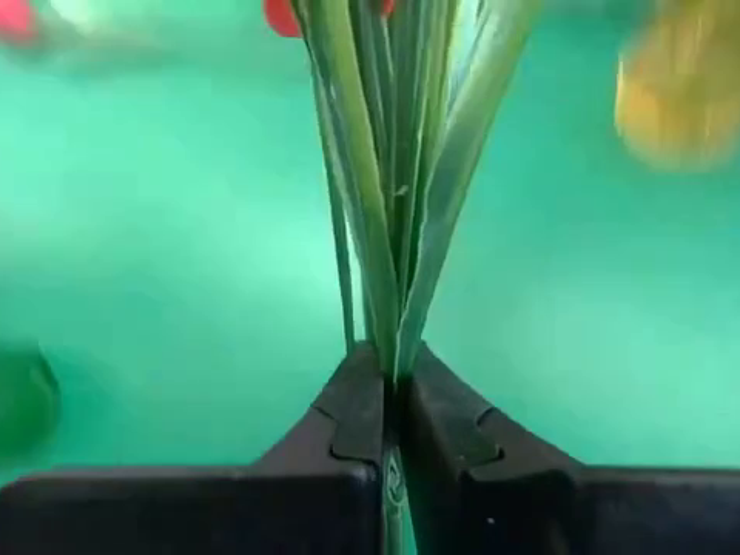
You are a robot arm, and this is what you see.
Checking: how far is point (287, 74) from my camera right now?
About 30.3 centimetres.
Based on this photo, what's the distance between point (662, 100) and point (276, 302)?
About 20.9 centimetres.
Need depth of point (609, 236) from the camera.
About 25.0 centimetres.
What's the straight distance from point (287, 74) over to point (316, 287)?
About 13.5 centimetres.
